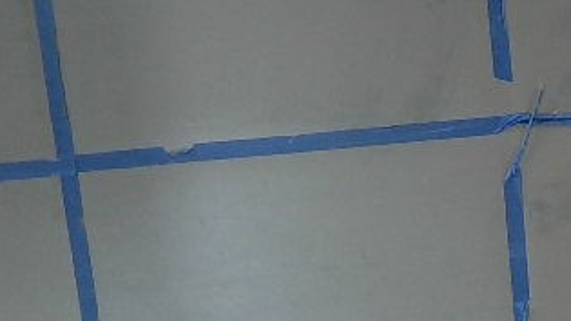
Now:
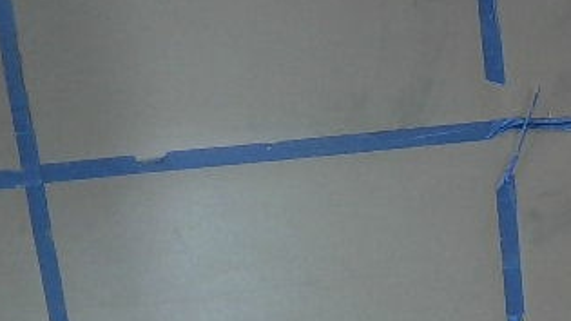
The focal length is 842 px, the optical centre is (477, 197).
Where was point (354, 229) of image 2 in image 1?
[369, 218]
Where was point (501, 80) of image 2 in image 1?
[509, 78]
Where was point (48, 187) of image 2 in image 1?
[81, 176]
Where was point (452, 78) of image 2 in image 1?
[462, 76]
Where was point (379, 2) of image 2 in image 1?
[395, 5]
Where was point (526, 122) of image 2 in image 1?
[532, 117]
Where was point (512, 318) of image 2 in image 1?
[517, 304]
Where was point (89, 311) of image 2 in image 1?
[117, 294]
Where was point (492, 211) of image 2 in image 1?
[499, 202]
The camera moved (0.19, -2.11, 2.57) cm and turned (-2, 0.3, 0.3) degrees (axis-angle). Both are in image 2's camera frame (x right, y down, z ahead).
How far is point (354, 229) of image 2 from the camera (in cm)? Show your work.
Match in image 1: (369, 218)
Lens distortion: small
Without the rotation = (369, 218) rotated by (2, -0.3, -0.3) degrees = (365, 189)
Shift in y = 189 - 229 = -40 px
Pixels from centre = 189 - 197 = -8 px
Depth = (focal length × move down - pixels from centre × move ahead) / shift = (842 × (-2.11) - (-8) × 2.57) / (-40) = (-1776.62 - (-20.56)) / (-40) = -1756.06 / (-40) = 43.9 cm
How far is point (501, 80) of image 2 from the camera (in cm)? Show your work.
Match in image 1: (509, 78)
Lens distortion: small
Without the rotation = (509, 78) rotated by (2, -0.3, -0.3) degrees = (504, 48)
Shift in y = 48 - 80 = -32 px
Pixels from centre = 48 - 197 = -149 px
Depth = (focal length × move down - pixels from centre × move ahead) / shift = (842 × (-2.11) - (-149) × 2.57) / (-32) = (-1776.62 - (-382.93)) / (-32) = -1393.69 / (-32) = 43.6 cm
